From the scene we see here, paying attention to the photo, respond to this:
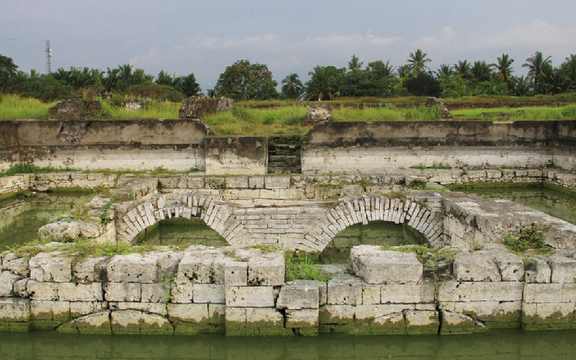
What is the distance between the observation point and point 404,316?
16.4ft

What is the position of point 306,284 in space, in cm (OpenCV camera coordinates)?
(19, 108, 493)

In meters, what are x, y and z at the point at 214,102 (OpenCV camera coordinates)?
(-2.58, -2.74, 16.65)

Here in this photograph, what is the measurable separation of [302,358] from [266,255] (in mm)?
1120

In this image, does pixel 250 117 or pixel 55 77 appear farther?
pixel 55 77

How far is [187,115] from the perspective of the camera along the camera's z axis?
16.0 meters

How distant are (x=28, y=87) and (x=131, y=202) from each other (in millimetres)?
34728

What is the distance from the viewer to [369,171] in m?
15.0

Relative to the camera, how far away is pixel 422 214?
8148mm

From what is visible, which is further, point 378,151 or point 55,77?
point 55,77

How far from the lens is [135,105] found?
1720 centimetres

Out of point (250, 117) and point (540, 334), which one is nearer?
point (540, 334)

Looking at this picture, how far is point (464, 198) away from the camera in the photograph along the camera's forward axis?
801 centimetres

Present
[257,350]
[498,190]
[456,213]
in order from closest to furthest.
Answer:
[257,350]
[456,213]
[498,190]

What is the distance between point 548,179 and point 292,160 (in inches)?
317

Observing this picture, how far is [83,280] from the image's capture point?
16.4 feet

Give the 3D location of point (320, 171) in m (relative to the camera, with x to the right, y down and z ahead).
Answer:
(1.00, -0.27, 14.74)

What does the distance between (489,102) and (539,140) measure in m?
15.0

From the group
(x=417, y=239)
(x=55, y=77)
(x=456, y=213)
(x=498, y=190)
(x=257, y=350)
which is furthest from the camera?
(x=55, y=77)

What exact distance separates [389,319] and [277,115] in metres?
12.6

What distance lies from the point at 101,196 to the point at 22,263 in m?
3.49

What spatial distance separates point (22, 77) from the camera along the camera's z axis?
40270 millimetres

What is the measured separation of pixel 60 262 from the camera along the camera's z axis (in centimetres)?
502
